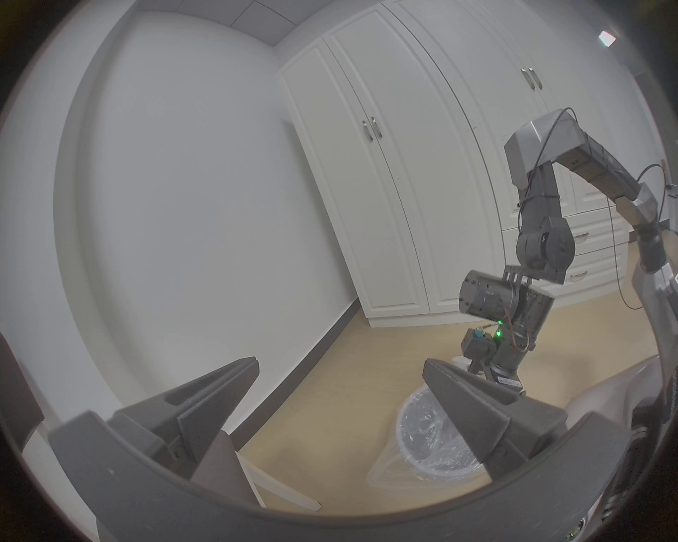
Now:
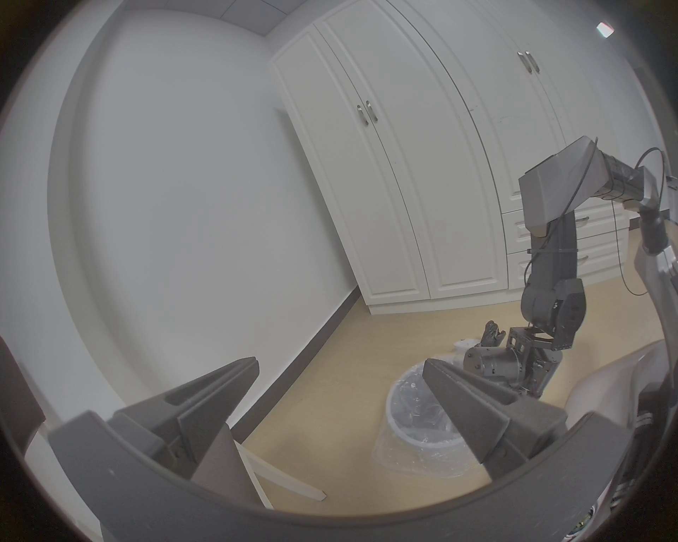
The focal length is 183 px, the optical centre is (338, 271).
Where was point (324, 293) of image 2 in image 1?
[324, 305]
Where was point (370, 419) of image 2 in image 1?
[367, 432]
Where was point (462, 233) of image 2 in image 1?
[462, 249]
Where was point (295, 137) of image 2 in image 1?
[300, 149]
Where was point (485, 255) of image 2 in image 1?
[484, 271]
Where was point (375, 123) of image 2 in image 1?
[379, 139]
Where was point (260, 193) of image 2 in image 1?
[264, 204]
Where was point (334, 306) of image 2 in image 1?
[334, 318]
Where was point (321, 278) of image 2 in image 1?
[321, 290]
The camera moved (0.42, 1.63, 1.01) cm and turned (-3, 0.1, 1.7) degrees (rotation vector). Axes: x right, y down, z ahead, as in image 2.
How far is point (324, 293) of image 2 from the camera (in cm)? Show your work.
In image 1: (324, 305)
Lens distortion: small
Corrected for the turn = (324, 305) rotated by (3, -0.1, -1.7) degrees = (325, 296)
Shift in y = 296 - 293 = 3 px, too small to triangulate
Depth ~ 114.3 cm
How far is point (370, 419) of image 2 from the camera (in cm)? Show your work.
In image 1: (367, 432)
Lens distortion: too large to triangulate
Depth ~ 52.2 cm
